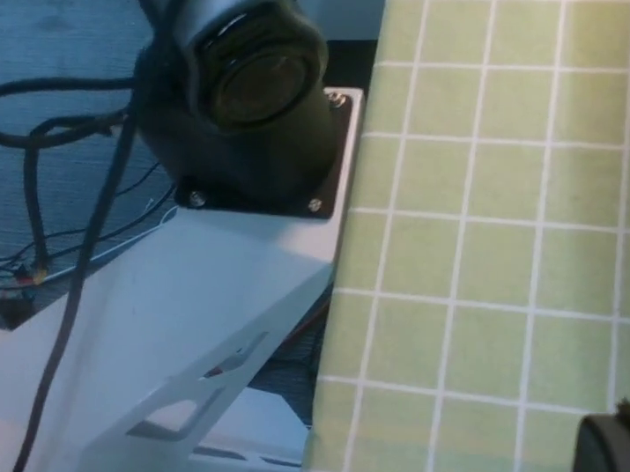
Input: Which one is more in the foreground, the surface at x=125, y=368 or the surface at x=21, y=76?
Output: The surface at x=125, y=368
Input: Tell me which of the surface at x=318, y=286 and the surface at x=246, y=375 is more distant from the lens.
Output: The surface at x=246, y=375
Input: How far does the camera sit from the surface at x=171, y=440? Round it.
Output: About 57 cm
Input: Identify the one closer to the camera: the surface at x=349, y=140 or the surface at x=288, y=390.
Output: The surface at x=349, y=140
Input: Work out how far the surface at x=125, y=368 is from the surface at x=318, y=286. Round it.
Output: About 14 cm
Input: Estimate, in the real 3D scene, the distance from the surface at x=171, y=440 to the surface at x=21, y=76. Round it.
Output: About 103 cm
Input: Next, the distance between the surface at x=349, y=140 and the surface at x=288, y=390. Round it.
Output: About 68 cm
